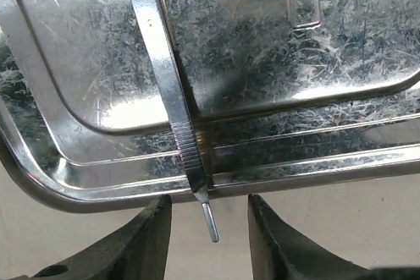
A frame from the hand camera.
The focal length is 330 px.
[request] Is the thin silver handle seen at <167, 96> leftwards compared to the claw? (Y/N)
[reply] Y
[request] Guess how far the thin silver handle seen at <167, 96> is from the lens.
[reply] ~14.5 cm
